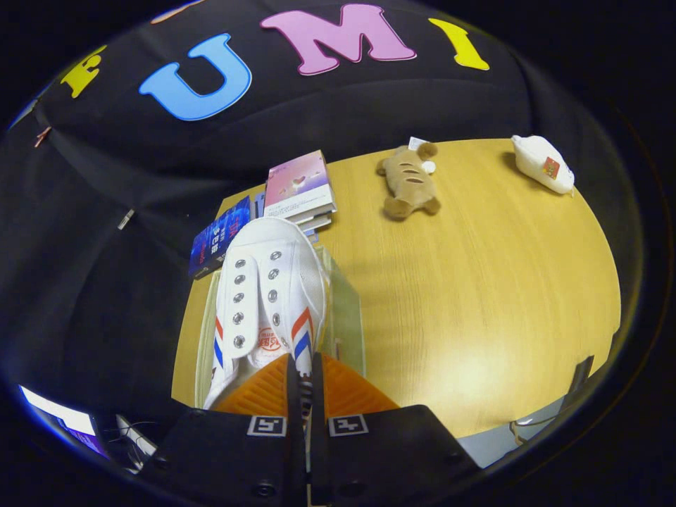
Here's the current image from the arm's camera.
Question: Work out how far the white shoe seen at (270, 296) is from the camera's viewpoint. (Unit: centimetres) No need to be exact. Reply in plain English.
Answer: Along the camera's viewing axis, the white shoe seen at (270, 296) is 14 centimetres out.

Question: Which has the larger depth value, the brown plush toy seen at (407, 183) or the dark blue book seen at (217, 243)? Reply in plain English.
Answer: Out of the brown plush toy seen at (407, 183) and the dark blue book seen at (217, 243), the one further from the camera is the dark blue book.

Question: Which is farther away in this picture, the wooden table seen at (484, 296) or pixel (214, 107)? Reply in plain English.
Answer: Of the wooden table seen at (484, 296) and pixel (214, 107), the one sitting further away is pixel (214, 107).

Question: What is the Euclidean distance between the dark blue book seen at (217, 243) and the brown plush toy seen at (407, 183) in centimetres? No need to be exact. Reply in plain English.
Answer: The straight-line distance between the dark blue book seen at (217, 243) and the brown plush toy seen at (407, 183) is 50 centimetres.

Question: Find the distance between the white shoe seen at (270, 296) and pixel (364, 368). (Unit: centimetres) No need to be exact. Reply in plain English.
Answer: As the crow flies, the white shoe seen at (270, 296) to pixel (364, 368) is 26 centimetres.

